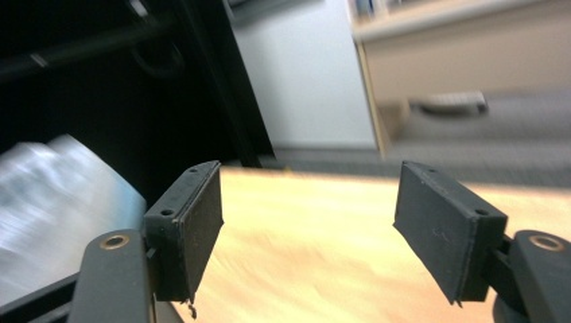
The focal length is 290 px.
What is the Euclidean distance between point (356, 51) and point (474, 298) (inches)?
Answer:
That's roughly 59.9 in.
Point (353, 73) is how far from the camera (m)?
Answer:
Estimated at 1.519 m.
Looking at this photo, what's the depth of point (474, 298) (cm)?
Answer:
7.1 cm, roughly.
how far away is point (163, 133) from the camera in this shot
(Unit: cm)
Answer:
I'd say 158.0 cm.
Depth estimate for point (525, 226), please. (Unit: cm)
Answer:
I'd estimate 35.4 cm.
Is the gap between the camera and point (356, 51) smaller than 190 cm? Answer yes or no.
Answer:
Yes
